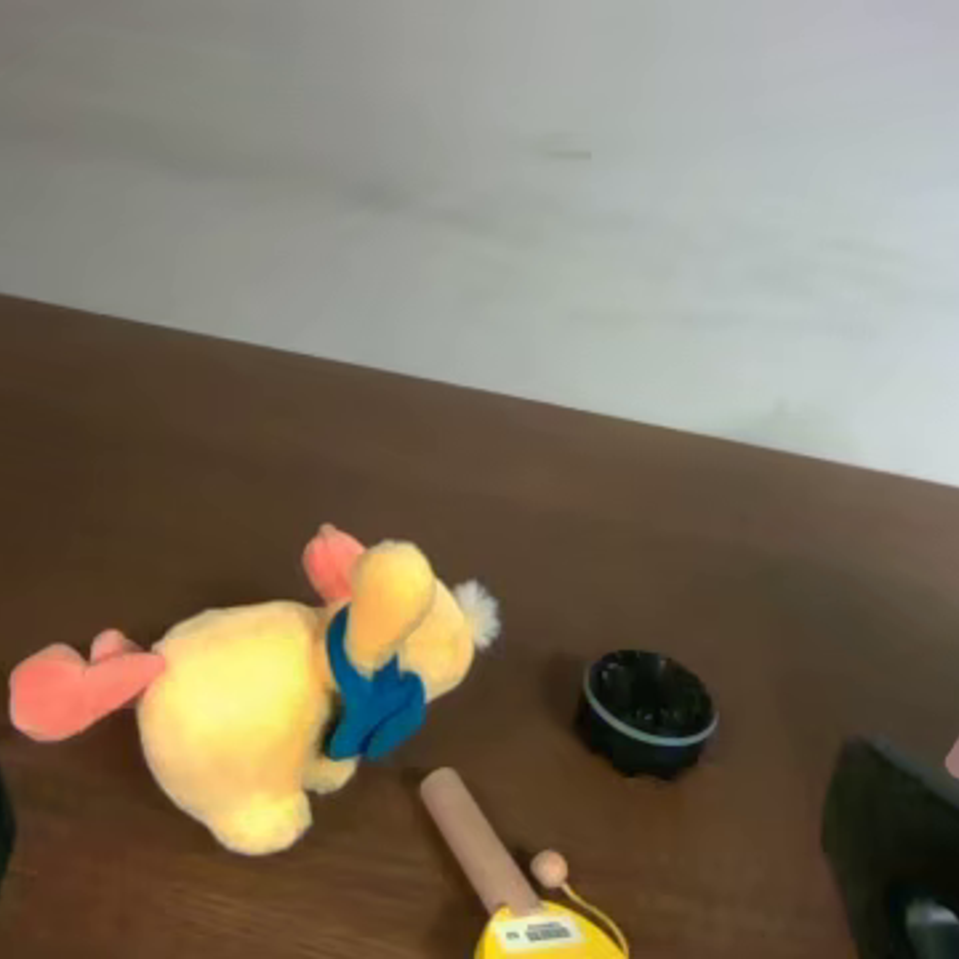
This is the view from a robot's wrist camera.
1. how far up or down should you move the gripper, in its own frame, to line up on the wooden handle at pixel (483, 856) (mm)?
157 mm down
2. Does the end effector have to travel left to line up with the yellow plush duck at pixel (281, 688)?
yes
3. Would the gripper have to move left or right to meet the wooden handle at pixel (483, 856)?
right
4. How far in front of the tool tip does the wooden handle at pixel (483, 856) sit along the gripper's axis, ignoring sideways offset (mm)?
about 124 mm
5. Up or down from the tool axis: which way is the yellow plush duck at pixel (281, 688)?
down
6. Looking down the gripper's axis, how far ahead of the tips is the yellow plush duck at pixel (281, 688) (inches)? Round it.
about 6 in
